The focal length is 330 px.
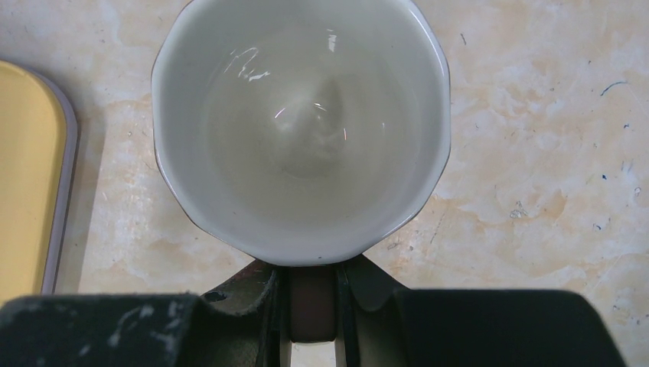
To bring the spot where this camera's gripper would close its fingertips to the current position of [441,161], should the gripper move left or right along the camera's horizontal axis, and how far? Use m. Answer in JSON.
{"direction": "right", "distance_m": 0.036}

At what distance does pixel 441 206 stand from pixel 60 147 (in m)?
0.236

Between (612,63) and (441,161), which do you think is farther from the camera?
(612,63)

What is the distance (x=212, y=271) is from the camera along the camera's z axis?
21.8 cm

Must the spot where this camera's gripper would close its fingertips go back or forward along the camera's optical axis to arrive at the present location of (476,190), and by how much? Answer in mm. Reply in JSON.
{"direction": "forward", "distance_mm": 68}

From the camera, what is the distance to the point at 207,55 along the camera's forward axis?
3.75 inches

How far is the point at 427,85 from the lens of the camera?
9.0 cm

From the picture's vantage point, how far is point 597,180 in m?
0.219

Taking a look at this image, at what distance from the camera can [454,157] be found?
0.214 meters

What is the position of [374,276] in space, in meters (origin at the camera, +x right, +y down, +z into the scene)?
(0.013, 0.024, 0.088)

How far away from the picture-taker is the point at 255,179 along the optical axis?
0.114 m

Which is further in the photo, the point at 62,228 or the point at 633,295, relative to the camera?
the point at 633,295

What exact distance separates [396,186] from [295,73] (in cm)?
5.4

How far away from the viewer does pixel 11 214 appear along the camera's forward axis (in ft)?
0.646

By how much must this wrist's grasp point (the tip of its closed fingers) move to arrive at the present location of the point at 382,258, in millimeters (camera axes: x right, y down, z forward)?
(42, 28, 72)

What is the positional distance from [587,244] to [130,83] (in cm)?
31.8

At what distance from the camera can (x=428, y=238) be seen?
0.723ft

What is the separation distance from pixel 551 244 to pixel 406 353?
242mm

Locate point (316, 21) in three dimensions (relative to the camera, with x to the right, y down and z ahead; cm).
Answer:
(-0.3, -5.0, 10.1)

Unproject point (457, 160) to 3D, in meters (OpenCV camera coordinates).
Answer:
(0.086, -0.017, 0.215)

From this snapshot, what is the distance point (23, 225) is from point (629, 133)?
38.7cm

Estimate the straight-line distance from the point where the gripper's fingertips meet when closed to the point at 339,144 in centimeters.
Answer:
4.5

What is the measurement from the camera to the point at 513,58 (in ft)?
0.683

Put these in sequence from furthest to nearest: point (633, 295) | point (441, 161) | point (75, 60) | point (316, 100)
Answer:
point (633, 295) → point (75, 60) → point (316, 100) → point (441, 161)

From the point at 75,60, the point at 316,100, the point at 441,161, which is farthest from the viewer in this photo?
the point at 75,60

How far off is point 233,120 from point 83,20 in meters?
0.164
